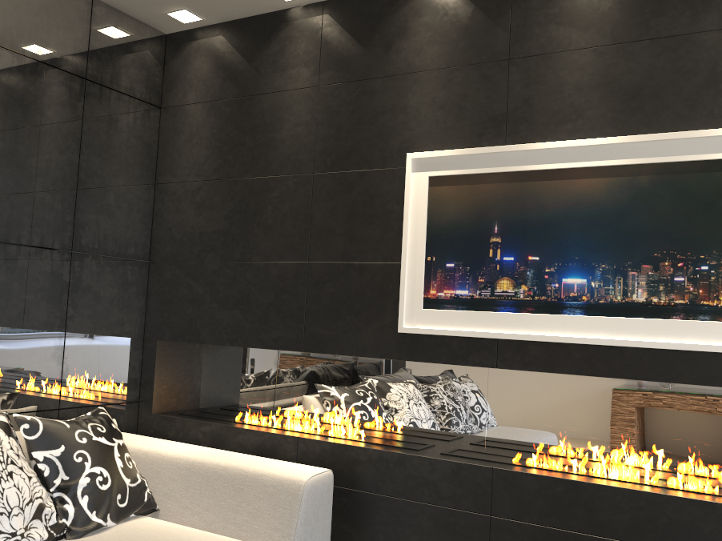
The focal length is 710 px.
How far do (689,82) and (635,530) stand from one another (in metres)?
1.67

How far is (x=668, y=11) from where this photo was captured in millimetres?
2708

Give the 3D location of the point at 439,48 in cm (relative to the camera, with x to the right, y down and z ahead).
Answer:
(35, -100, 318)

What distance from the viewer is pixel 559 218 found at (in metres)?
2.84

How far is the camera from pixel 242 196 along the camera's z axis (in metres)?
3.68

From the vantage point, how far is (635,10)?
9.09 ft

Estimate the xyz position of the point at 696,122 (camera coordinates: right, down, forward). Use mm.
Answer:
(1242, -549, 2625)

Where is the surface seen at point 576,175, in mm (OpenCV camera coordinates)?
(858, -377, 2822)

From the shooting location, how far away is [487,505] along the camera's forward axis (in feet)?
9.49

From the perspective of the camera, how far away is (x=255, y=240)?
11.8ft

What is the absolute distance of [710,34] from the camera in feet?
8.62

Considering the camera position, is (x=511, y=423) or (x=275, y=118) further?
(x=275, y=118)

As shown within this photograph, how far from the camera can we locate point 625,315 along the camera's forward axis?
106 inches

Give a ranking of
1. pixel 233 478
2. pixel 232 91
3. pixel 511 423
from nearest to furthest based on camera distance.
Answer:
pixel 233 478
pixel 511 423
pixel 232 91

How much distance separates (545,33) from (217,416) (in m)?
2.54

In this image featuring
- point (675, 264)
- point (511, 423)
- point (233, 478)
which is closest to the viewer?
point (675, 264)

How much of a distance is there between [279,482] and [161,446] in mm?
740

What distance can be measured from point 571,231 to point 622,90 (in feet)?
1.90

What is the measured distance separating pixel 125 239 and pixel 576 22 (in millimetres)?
2485

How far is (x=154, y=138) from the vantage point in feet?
13.1

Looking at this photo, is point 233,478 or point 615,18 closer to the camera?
point 615,18

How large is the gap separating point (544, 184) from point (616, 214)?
313 mm
